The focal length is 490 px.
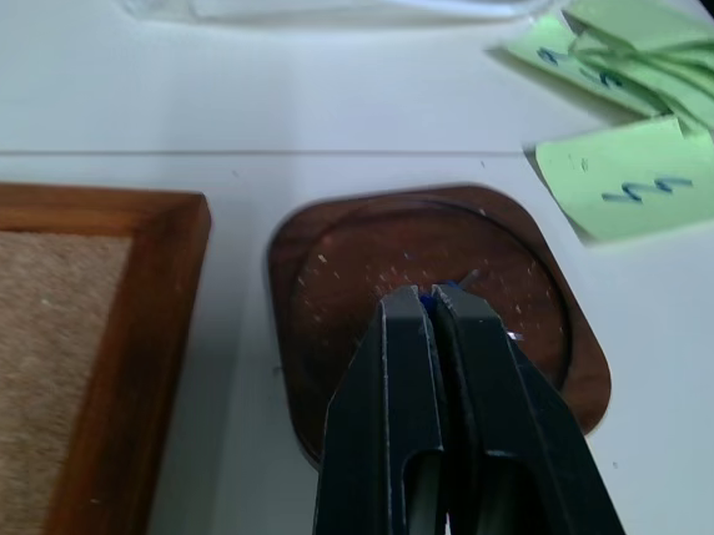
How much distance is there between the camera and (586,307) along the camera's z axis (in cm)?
17.4

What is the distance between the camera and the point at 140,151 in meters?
0.194

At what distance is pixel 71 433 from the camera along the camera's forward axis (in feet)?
0.408

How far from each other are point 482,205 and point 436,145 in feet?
0.136

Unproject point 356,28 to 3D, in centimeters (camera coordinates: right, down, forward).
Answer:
(0.0, -12.3, 25.0)

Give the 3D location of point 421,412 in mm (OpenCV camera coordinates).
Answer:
(8, 19, 63)

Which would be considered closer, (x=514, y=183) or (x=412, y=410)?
(x=412, y=410)

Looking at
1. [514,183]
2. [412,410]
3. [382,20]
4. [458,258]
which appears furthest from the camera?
[382,20]

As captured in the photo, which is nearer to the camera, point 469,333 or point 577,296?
point 469,333

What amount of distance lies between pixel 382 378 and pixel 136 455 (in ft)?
0.283

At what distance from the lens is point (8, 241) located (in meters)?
0.154

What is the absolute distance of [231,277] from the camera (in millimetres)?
163

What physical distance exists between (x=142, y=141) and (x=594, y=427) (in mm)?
195

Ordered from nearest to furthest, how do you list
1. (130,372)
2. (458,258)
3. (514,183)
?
(130,372), (458,258), (514,183)

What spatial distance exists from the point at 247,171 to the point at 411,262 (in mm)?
77

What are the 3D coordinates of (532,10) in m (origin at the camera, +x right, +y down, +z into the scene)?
(0.100, -0.146, 0.279)

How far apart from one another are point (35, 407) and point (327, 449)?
0.352 ft

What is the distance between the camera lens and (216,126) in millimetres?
208

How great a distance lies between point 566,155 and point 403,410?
18.8cm

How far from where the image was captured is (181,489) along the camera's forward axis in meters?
0.125

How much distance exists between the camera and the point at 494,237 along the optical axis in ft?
0.588

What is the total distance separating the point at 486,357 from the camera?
0.070m

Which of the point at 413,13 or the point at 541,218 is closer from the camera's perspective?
the point at 541,218
